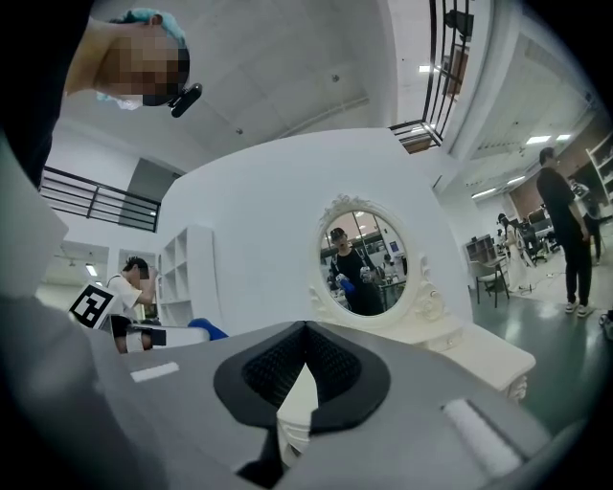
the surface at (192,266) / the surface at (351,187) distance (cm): 134
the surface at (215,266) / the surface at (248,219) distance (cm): 56
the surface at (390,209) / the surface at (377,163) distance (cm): 33
